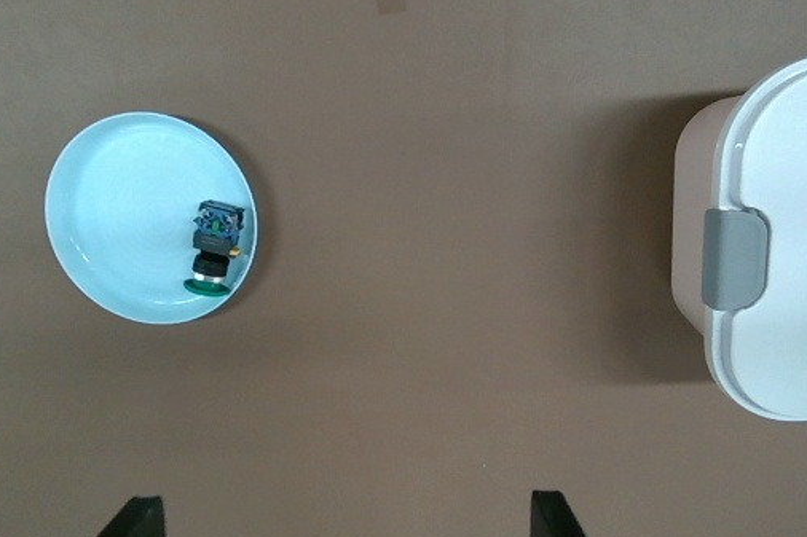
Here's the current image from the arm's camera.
Input: Before I do anything, I need to know how wide the plate is.
Output: around 190 mm
Input: Calculate the distance from the plate @ x=115, y=199 to the dark switch @ x=216, y=244.
Output: around 111 mm
